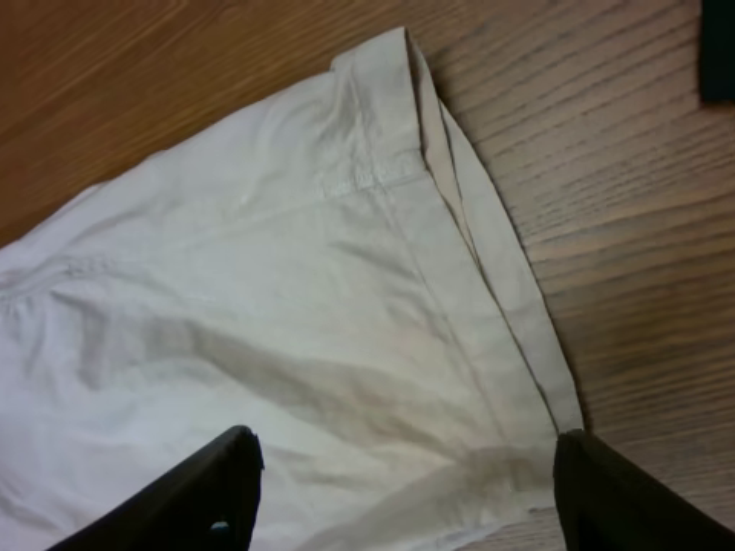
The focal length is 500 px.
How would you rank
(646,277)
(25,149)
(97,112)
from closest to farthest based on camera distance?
(646,277)
(97,112)
(25,149)

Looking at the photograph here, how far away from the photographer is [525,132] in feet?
0.836

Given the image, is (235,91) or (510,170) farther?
(235,91)

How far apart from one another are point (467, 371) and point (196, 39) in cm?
27.6

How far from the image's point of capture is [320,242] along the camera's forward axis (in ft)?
1.012

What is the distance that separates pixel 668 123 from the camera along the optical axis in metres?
0.227

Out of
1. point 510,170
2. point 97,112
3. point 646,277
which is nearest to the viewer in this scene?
point 646,277

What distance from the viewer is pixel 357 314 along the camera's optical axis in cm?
30.2

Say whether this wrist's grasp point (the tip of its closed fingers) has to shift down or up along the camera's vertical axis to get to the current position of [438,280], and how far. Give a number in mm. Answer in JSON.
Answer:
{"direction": "up", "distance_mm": 31}

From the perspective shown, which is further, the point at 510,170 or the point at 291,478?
the point at 291,478

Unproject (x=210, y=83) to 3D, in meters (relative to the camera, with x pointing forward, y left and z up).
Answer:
(0.334, 0.102, 0.126)

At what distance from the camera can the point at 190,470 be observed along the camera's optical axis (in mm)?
75

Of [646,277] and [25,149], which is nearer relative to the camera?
[646,277]

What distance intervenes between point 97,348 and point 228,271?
0.420 feet

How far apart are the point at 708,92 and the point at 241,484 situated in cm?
24.2

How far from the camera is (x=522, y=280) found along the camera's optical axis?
0.261m

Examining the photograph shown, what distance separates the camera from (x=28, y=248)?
408 millimetres

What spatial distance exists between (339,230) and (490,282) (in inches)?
3.79

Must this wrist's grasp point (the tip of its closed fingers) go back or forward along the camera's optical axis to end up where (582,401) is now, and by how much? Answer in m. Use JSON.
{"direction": "forward", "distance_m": 0.158}

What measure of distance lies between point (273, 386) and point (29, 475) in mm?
229

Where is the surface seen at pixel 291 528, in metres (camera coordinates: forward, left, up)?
(0.330, 0.049, -0.166)

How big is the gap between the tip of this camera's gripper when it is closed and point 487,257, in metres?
0.188

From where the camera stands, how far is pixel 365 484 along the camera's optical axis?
30.8 centimetres

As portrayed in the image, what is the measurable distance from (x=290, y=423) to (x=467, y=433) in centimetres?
11.7

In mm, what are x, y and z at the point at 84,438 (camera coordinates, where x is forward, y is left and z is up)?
(384, 209, -121)

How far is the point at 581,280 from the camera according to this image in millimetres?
249

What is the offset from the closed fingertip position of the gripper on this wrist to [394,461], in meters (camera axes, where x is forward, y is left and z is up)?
(0.204, -0.009, -0.078)
